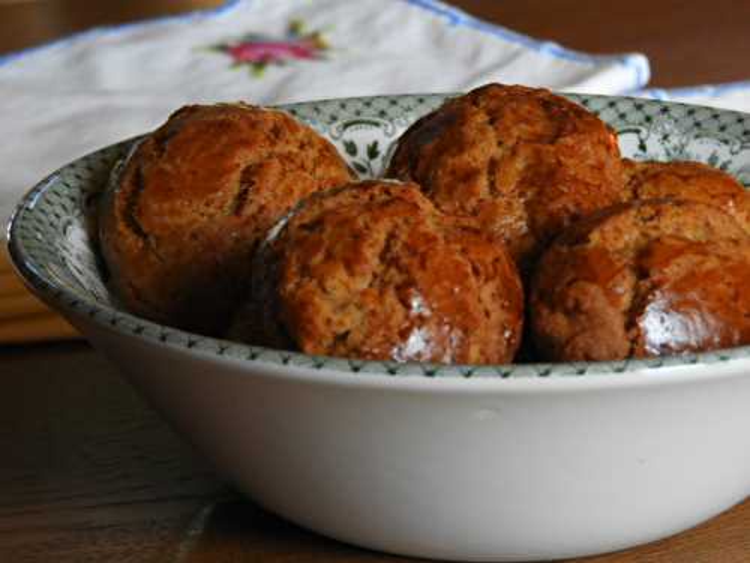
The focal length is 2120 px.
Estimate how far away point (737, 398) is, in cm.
48.4
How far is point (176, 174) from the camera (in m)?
0.55
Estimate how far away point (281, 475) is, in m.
0.50
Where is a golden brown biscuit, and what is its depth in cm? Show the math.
Location: (387, 281)
Endpoints: (258, 257), (522, 305)
Size in pixels = √((522 - 258)² + (305 - 257)²) = 268 px
Actual size ≈ 6.3 cm
Depth = focal length · actual size / size in pixels = 2120 · 6.3 / 268 = 49.8 cm
